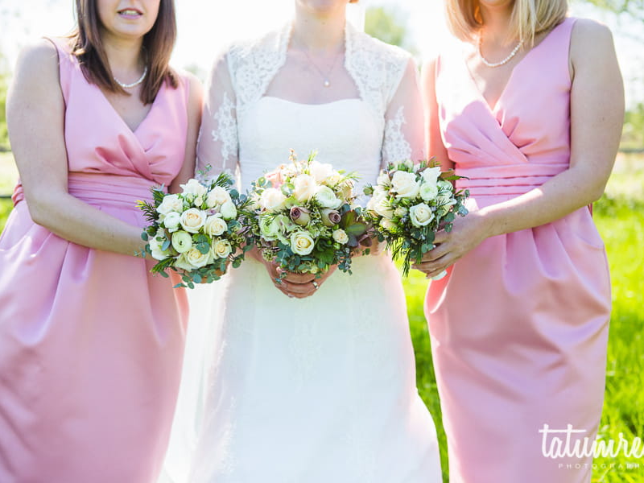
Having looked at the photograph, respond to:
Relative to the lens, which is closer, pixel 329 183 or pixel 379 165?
pixel 329 183

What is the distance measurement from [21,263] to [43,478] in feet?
3.18

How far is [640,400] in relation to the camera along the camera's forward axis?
4.75 meters

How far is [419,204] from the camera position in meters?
2.67

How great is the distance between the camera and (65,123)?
3069 millimetres

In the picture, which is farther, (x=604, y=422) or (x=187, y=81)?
(x=604, y=422)

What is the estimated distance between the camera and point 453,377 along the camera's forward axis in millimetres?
3353

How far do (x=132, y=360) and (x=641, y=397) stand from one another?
3511 mm

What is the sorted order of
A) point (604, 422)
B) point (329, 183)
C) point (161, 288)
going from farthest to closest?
point (604, 422), point (161, 288), point (329, 183)

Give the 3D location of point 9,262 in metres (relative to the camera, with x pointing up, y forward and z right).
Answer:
(-0.10, 3.15, -1.45)

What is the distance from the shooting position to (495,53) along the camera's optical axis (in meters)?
3.35

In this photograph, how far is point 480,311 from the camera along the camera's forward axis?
325 centimetres

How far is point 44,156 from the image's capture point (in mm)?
3030

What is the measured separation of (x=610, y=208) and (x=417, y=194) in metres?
12.5

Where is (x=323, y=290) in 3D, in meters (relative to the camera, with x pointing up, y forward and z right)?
(-0.23, 3.31, 0.01)

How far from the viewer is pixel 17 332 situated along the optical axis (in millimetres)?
3024

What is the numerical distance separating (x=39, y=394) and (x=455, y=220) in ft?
6.51

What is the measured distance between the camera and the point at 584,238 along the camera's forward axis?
3244 mm

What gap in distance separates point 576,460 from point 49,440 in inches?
92.6

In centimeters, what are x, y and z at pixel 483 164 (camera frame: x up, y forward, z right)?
(37, 327, 77)

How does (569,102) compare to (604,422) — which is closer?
(569,102)

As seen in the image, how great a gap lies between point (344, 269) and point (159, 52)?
1.46 meters

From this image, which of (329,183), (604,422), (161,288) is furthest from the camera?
(604,422)
